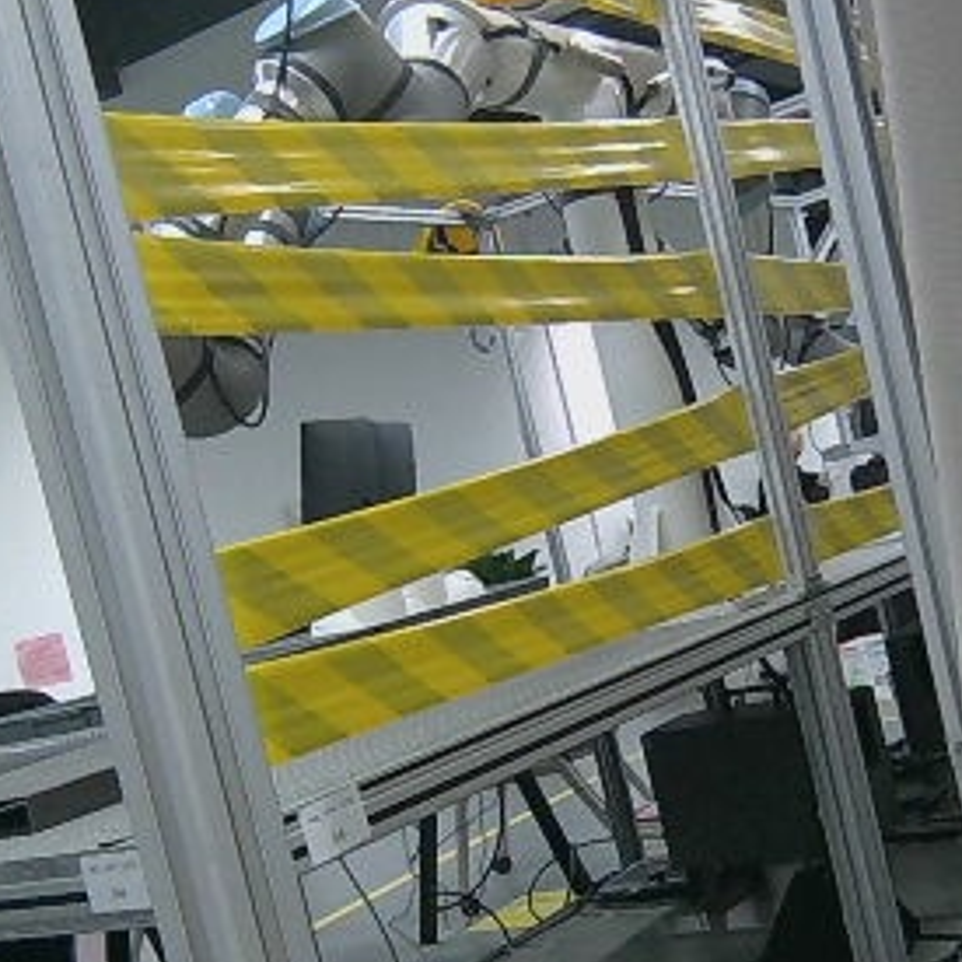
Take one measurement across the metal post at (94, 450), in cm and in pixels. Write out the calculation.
Physical size: about 4.0 cm
Endpoints: (39, 465), (181, 429)
Size in the image = sqrt((181 - 39)^2 + (465 - 429)^2) = 146 px
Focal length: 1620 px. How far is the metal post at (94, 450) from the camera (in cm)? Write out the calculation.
Depth = focal length * physical size / size in the image = 1620 * 4.0 / 146 = 44.4 cm
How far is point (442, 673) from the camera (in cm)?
164.9
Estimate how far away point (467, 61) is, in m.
1.997
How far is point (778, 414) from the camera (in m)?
2.262
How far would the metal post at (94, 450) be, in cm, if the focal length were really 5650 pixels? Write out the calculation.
Depth = focal length * physical size / size in the image = 5650 * 4.0 / 146 = 154.8 cm
